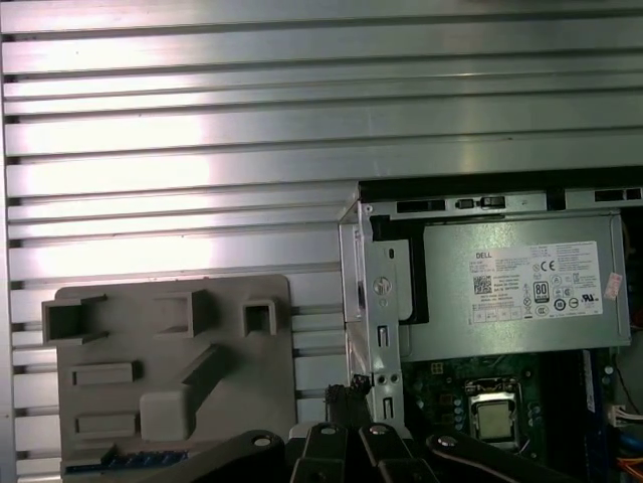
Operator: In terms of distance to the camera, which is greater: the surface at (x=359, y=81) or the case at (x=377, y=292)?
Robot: surface at (x=359, y=81)
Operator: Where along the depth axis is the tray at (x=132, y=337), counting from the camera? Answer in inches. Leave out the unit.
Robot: 14.5
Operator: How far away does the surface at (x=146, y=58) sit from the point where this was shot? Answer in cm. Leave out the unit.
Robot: 38.4
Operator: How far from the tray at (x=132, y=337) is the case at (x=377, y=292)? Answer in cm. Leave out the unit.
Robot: 26.6
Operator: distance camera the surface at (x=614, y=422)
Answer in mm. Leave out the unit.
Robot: 343
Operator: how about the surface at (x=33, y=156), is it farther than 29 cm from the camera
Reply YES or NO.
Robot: YES
